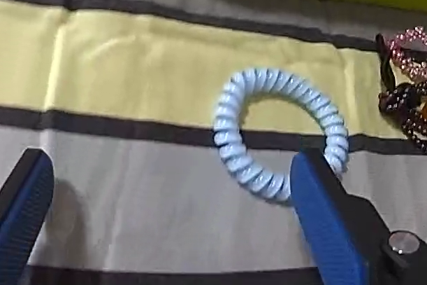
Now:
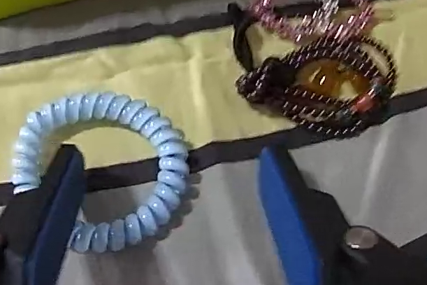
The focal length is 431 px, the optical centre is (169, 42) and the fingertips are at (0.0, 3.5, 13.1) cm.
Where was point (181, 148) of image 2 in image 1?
[344, 132]
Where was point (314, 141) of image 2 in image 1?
[418, 153]
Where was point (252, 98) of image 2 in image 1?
[389, 109]
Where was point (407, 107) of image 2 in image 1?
out of view
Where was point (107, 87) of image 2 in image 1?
[292, 70]
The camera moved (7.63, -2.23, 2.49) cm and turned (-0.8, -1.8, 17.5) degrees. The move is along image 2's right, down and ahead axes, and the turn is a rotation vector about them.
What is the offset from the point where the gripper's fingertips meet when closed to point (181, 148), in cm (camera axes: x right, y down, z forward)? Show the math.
In image 1: (344, 132)
Lens distortion: too large to triangulate
Depth ≈ 12.8 cm
Right of the camera = (x − centre x) × depth ÷ focal length = (181 − 169) × 12.8 ÷ 431 = 0.4 cm
Down from the camera = (y − centre y) × depth ÷ focal length = (148 − 42) × 12.8 ÷ 431 = 3.1 cm
Offset = (right, down, depth) − fingertips = (0.4, 3.1, 12.8) − (0.0, 3.5, 13.1) = (0.4, -0.4, -0.3) cm
Would the fingertips close on that exact spot? yes
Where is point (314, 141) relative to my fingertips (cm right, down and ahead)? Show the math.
In image 1: (418, 153)
Lens distortion: too large to triangulate
Depth ≈ 13.5 cm
Right of the camera ≈ 4.8 cm
Down from the camera ≈ 3.3 cm
Offset = (right, down, depth) − fingertips = (4.8, 3.3, 13.5) − (0.0, 3.5, 13.1) = (4.8, -0.2, 0.4) cm
Would the fingertips close on that exact spot? maybe
